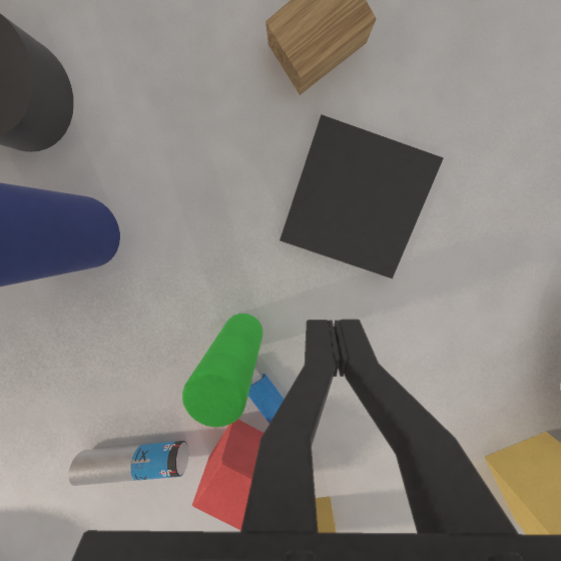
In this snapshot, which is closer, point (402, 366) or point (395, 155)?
point (395, 155)

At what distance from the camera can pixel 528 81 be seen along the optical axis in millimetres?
127

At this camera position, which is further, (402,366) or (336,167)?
(402,366)

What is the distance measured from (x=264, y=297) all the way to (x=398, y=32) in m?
0.142

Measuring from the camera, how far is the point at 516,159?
13.4 centimetres

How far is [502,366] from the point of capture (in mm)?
155

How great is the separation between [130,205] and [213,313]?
0.073m

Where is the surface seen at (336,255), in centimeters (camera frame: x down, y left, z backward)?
(-1.3, -2.9, -14.3)

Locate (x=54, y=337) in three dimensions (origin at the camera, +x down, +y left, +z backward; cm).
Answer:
(3.4, 13.4, -16.0)

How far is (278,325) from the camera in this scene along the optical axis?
0.154m

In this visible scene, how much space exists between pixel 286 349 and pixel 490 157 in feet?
0.475

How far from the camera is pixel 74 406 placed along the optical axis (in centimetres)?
16.9

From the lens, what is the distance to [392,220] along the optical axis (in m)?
0.138

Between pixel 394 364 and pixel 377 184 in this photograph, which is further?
pixel 394 364

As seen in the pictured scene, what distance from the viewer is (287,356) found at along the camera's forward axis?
158 millimetres

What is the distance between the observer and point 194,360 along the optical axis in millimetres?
160

